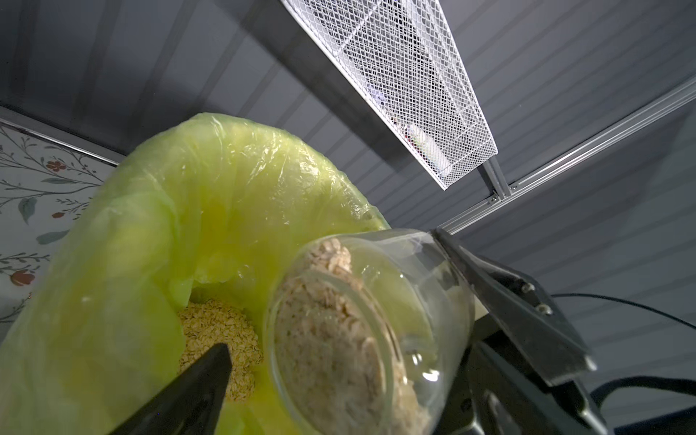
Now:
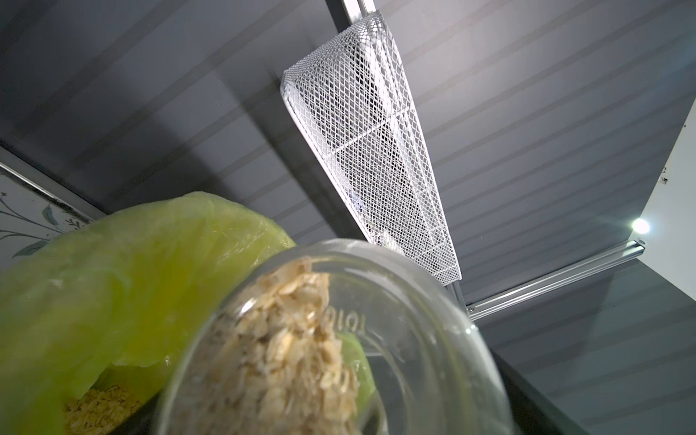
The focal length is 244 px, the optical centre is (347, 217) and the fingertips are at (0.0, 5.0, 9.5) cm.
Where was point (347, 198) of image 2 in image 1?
[368, 94]
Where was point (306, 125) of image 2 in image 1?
[309, 23]
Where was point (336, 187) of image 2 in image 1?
[355, 86]
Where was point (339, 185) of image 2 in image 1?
[357, 82]
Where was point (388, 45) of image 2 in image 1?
out of view
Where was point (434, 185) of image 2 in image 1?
[457, 54]
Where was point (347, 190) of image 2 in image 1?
[365, 85]
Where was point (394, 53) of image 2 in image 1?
out of view
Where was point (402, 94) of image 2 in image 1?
out of view
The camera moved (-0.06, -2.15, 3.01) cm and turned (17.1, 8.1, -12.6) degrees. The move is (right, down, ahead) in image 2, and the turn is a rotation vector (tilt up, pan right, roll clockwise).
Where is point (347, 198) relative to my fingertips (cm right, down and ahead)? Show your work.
Match in image 1: (368, 94)
Lens distortion: small, but non-square pixels can throw off triangulation
Depth by eye ≈ 28.3 cm
Right of the camera ≈ 0.0 cm
Down from the camera ≈ -2.0 cm
Offset = (right, down, depth) - fingertips = (0.0, -2.0, 28.3) - (0.0, 5.0, 9.5) = (0.0, -7.0, 18.8) cm
Between the fingers? no
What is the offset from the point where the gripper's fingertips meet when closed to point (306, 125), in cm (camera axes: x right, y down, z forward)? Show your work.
Match in image 1: (309, 23)
Lens distortion: small, but non-square pixels can throw off triangulation
Depth by eye ≈ 22.7 cm
Right of the camera ≈ -3.9 cm
Down from the camera ≈ -7.9 cm
Offset = (right, down, depth) - fingertips = (-3.9, -7.9, 22.7) - (0.0, 5.0, 9.5) = (-3.9, -12.9, 13.2) cm
Between the fingers? no
